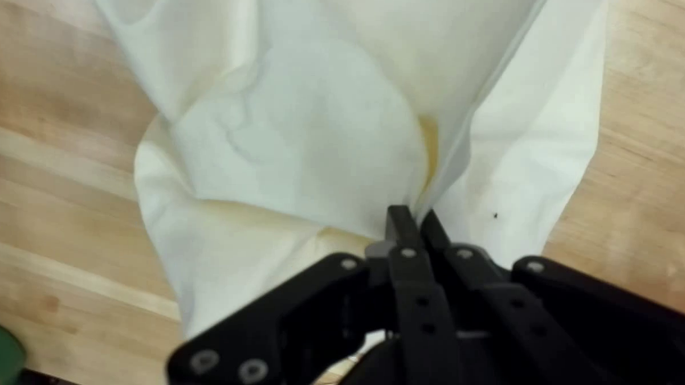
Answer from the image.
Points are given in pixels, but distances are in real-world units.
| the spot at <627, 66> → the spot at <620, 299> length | 0.22 metres |
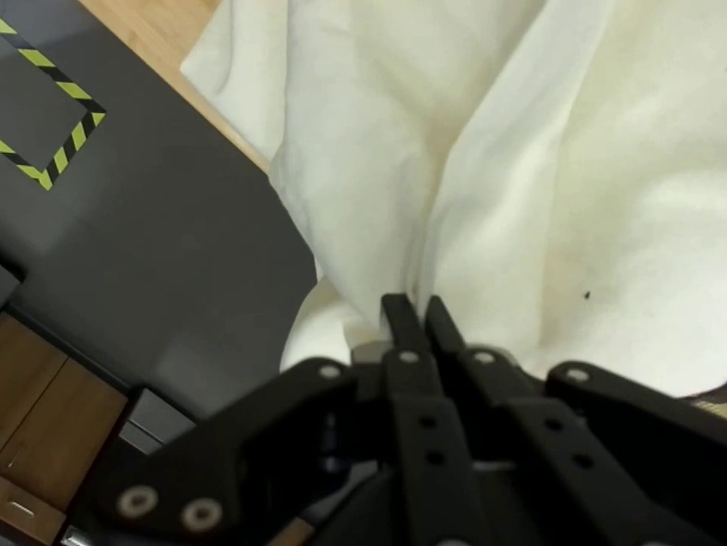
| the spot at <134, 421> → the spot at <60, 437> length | 0.35 metres |
